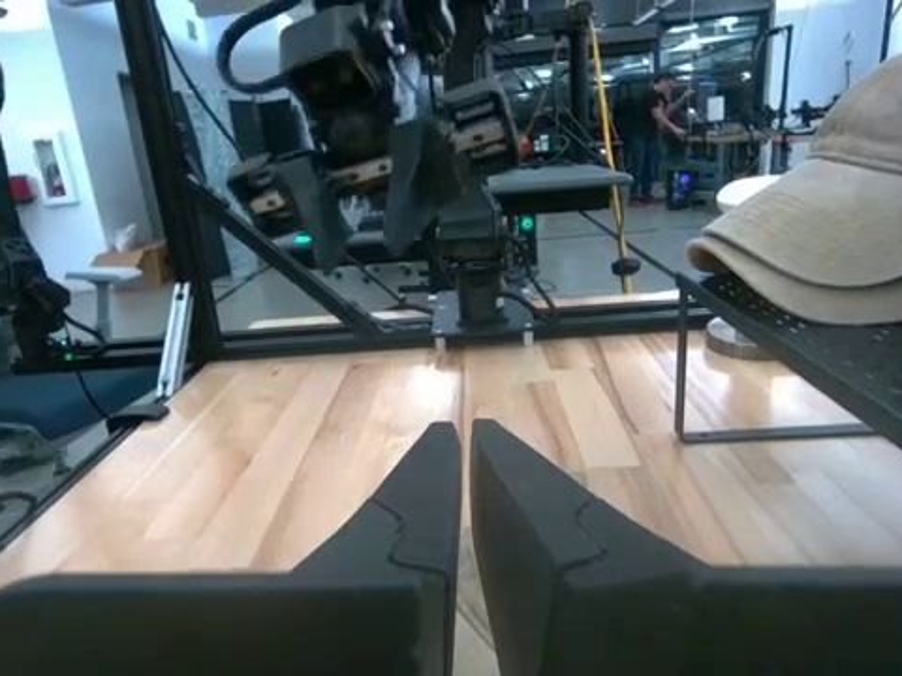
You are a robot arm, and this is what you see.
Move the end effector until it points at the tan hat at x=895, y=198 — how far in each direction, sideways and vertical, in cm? Right by 24.9 cm, up by 1.6 cm
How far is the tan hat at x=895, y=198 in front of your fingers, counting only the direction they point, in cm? 23.3 cm
